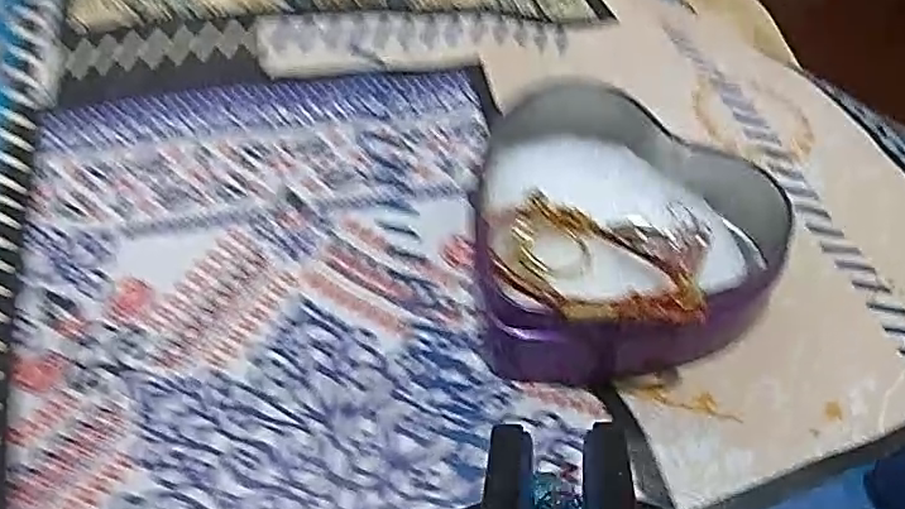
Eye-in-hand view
<question>Teleop here, how wide is the heart-shaped tin so I can set the jaws?
[A] 5.7 cm
[B] 9.7 cm</question>
<answer>B</answer>
<question>Distance of the patterned bedspread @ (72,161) from the lens?
[A] 40.4 cm
[B] 22.8 cm</question>
<answer>B</answer>
<question>How much is the distance from the heart-shaped tin @ (530,342) to the patterned bedspread @ (72,161)?
[A] 10.2 cm
[B] 17.0 cm
[C] 6.2 cm
[D] 3.7 cm</question>
<answer>B</answer>
<question>How far is the heart-shaped tin from me, looking through this camera?
[A] 80.9 cm
[B] 20.7 cm
[C] 40.9 cm</question>
<answer>B</answer>
